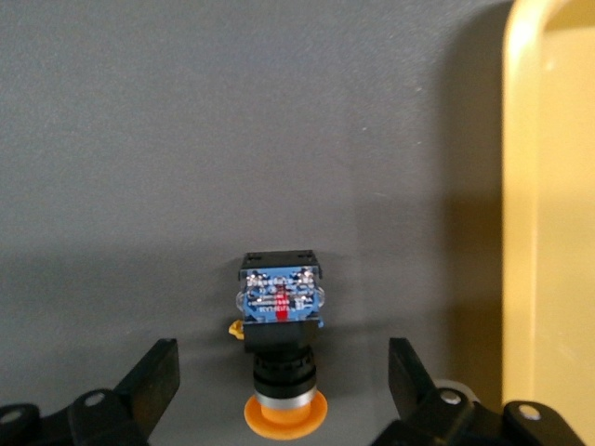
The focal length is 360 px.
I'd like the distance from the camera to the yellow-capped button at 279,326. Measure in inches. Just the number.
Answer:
6
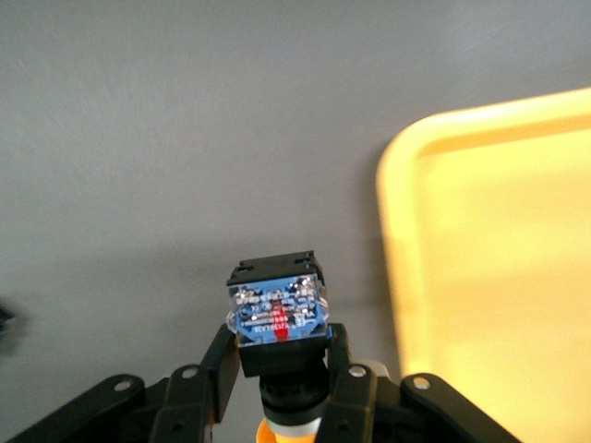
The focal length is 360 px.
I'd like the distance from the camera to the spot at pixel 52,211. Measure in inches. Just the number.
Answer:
11
